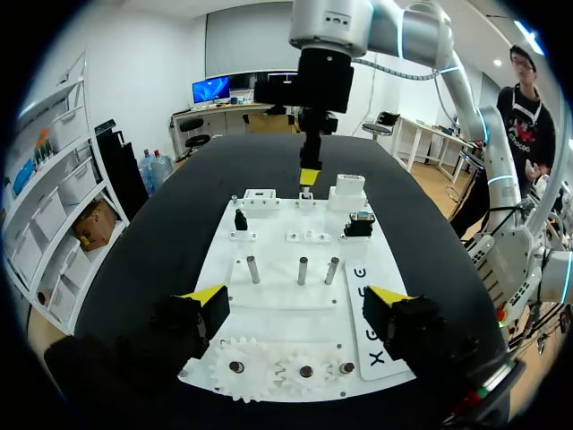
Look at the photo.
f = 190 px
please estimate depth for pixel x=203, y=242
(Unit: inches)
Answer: About 10.0 inches
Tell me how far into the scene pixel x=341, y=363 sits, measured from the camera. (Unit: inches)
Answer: About 5.0 inches
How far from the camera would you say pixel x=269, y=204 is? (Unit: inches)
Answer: About 11.9 inches
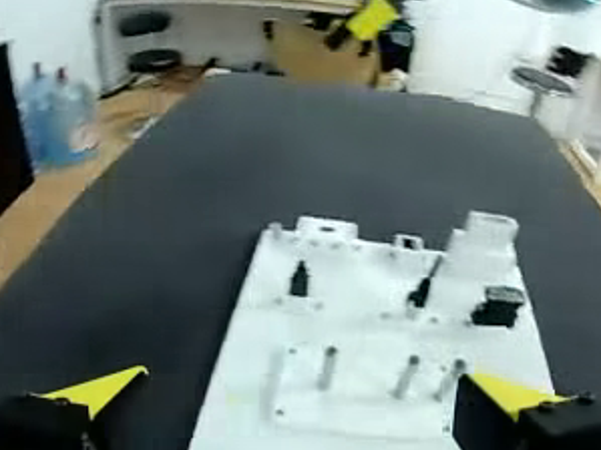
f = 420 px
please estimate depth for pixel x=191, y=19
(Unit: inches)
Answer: About 112.0 inches
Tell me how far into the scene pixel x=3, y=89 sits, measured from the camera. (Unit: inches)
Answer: About 53.5 inches
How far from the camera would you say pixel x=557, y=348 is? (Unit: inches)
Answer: About 12.0 inches
